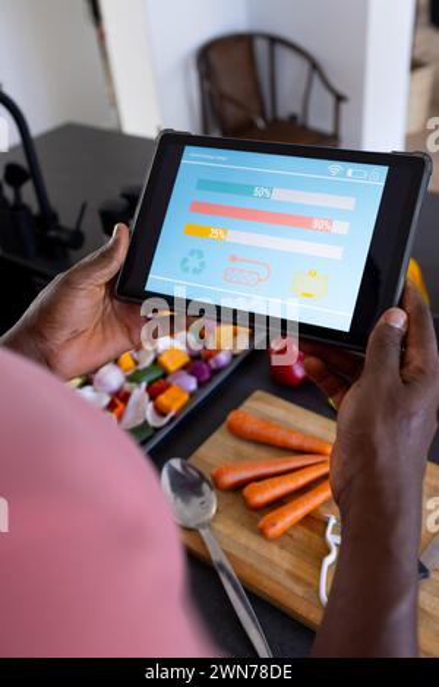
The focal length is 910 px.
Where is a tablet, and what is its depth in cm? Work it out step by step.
Position in the image: (277, 231)
Edge pixels: (133, 228), (411, 237)
Size in the image = sqrt((411 - 133)^2 + (237 - 228)^2) = 278 px
True size ≈ 24.1 cm
Depth = focal length * true size / size in the image = 910 * 24.1 / 278 = 78.9 cm
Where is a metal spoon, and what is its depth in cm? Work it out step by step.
Position in the image: (199, 518)
Edge pixels: (171, 459), (267, 657)
Size in the image = sqrt((267 - 171)^2 + (657 - 459)^2) = 220 px
True size ≈ 19.5 cm
Depth = focal length * true size / size in the image = 910 * 19.5 / 220 = 80.7 cm
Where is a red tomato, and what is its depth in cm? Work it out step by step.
Position in the image: (289, 364)
Edge pixels: (280, 338), (293, 385)
Size in the image = sqrt((293 - 280)^2 + (385 - 338)^2) = 49 px
True size ≈ 4.9 cm
Depth = focal length * true size / size in the image = 910 * 4.9 / 49 = 91.0 cm
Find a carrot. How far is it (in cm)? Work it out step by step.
Position in the image: (259, 469)
Edge pixels: (212, 478), (327, 456)
Size in the image = sqrt((327 - 212)^2 + (478 - 456)^2) = 117 px
True size ≈ 10.5 cm
Depth = focal length * true size / size in the image = 910 * 10.5 / 117 = 81.7 cm
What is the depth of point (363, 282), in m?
0.760
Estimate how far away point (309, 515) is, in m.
0.798
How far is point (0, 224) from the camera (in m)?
1.181
